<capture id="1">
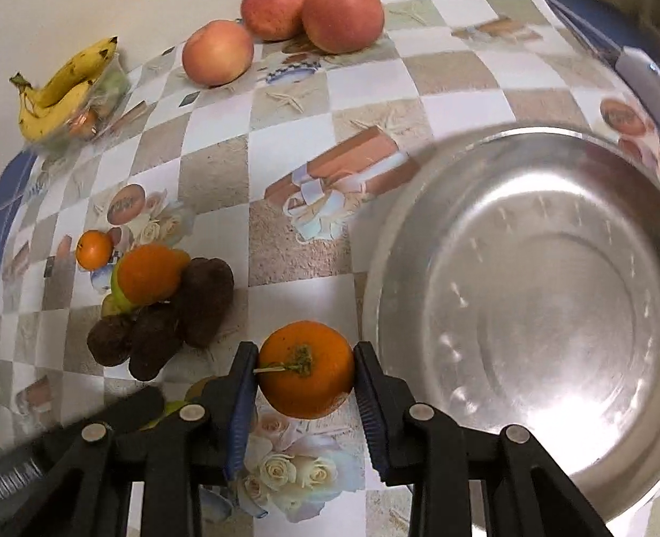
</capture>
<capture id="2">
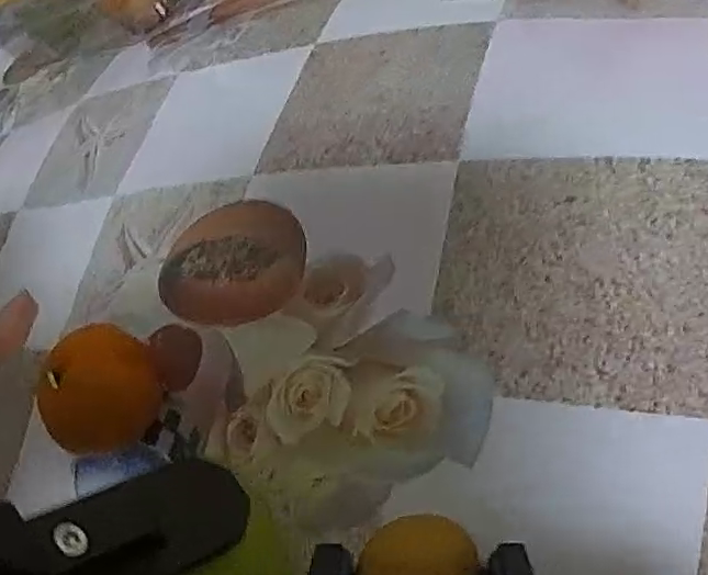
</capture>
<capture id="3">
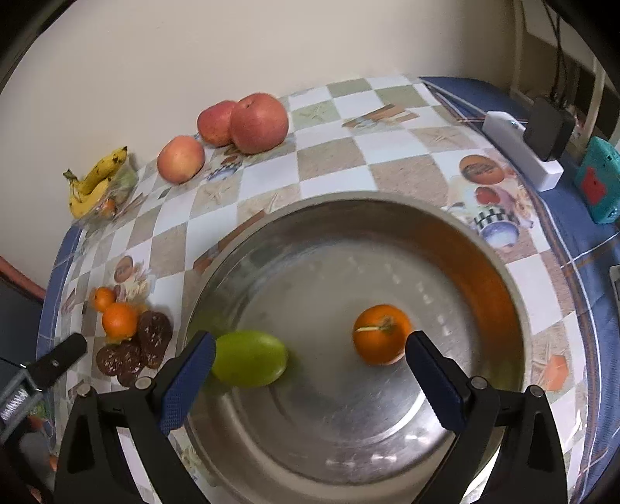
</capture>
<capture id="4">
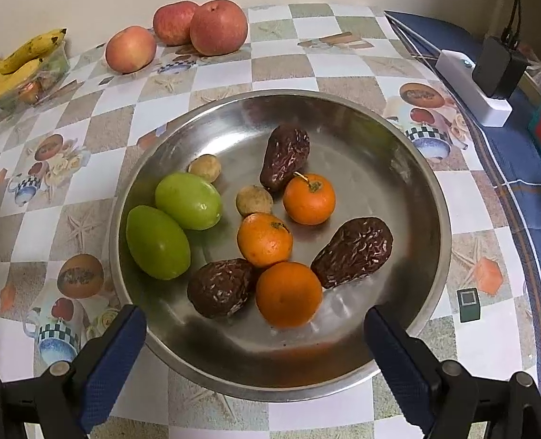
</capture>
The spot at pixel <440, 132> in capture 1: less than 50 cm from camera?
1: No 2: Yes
2
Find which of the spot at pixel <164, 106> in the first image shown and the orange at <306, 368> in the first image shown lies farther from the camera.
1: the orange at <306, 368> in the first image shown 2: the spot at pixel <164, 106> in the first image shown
2
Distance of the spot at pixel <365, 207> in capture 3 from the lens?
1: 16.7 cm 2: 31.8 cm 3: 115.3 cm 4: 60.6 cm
1
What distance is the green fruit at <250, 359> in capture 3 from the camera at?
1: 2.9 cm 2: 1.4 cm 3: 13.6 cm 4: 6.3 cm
3
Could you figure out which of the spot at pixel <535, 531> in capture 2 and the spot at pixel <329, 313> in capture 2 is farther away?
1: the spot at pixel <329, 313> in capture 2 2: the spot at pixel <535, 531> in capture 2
1
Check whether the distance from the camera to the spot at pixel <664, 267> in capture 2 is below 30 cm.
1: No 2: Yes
2
